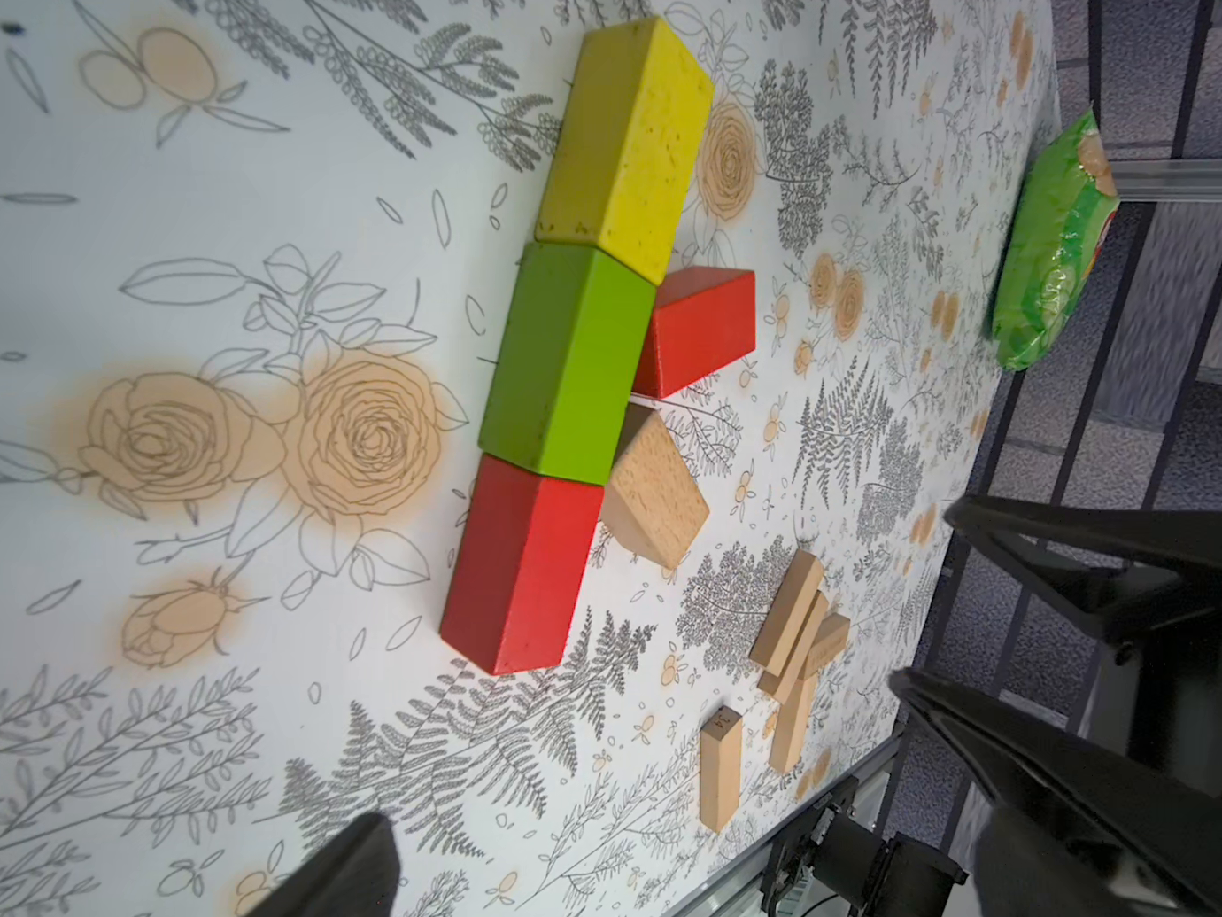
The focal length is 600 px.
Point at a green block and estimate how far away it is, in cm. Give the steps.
Location: (583, 301)
Edges: (501, 344), (633, 377)
Span in the image = √((633 - 501)² + (377 - 344)²) = 136 px
Real span ≈ 4.0 cm
Distance from the camera = focal length × real span / span in the image = 600 × 4.0 / 136 = 17.6 cm
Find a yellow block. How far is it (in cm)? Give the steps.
Location: (642, 95)
Edges: (562, 125), (695, 161)
Span in the image = √((695 - 562)² + (161 - 125)²) = 138 px
Real span ≈ 4.0 cm
Distance from the camera = focal length × real span / span in the image = 600 × 4.0 / 138 = 17.4 cm
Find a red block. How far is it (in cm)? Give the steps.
Location: (529, 531)
Edges: (492, 673), (543, 476)
Span in the image = √((543 - 492)² + (673 - 476)²) = 203 px
Real span ≈ 5.7 cm
Distance from the camera = focal length × real span / span in the image = 600 × 5.7 / 203 = 16.8 cm
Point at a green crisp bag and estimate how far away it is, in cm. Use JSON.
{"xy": [1067, 205], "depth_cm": 55.1}
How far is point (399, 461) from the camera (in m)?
0.166
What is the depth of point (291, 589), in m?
0.152
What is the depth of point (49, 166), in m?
0.103
